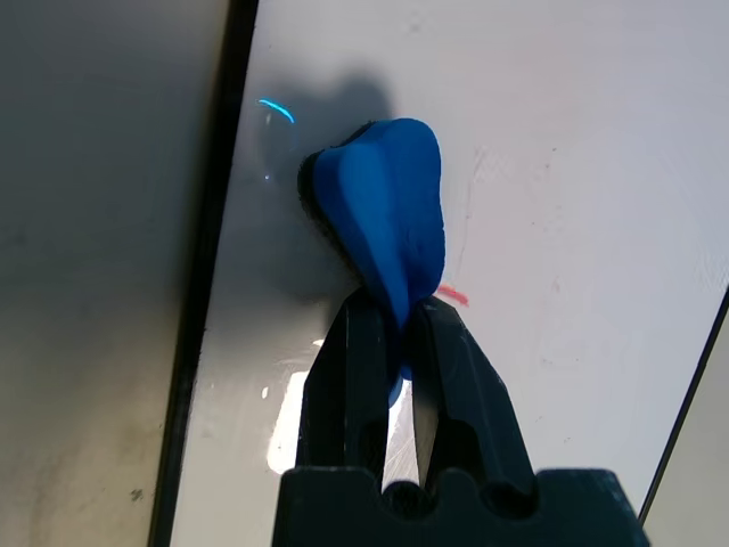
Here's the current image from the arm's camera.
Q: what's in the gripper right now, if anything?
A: It's pinching a soft-looking blue object with a dark underside.
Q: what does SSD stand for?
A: Solid-state drive.
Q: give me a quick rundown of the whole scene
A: Black gripper jaws reach in from the bottom, over a glossy white surface with dark edges on the left and right. A blue object is between the jaws, and there are a small red mark and a short bright blue mark on the surface. Bright light is reflecting near the jaws.
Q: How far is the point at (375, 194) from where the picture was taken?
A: Close to 10.4 cm.
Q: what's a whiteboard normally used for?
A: Writing and drawing with dry-erase markers.
